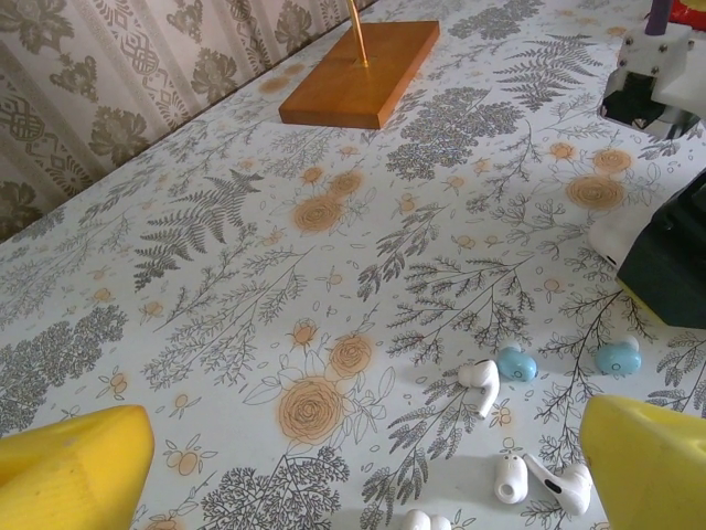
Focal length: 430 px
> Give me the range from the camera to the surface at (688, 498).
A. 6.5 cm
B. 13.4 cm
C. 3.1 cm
A
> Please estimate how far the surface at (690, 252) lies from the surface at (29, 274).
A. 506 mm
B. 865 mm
A
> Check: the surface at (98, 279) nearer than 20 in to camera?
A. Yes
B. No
A
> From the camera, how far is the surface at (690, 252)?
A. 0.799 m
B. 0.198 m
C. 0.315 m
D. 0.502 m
B
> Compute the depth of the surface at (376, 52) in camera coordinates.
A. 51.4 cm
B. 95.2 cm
A
